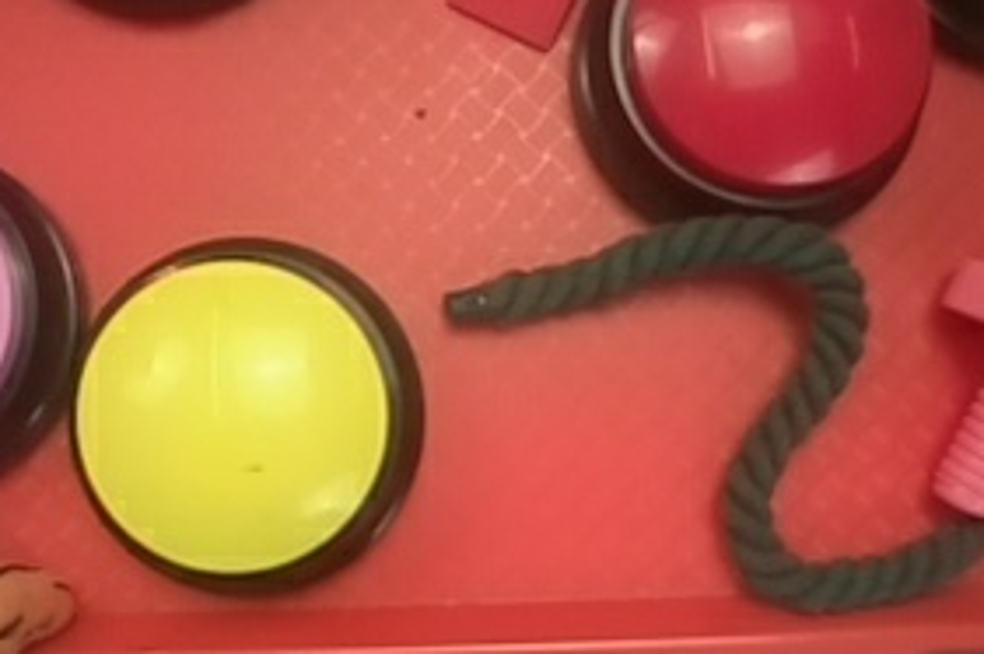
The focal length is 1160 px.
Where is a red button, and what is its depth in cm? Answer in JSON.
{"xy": [775, 33], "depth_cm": 26.3}
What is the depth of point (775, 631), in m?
0.286
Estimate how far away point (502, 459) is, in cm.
29.5
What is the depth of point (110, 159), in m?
0.294
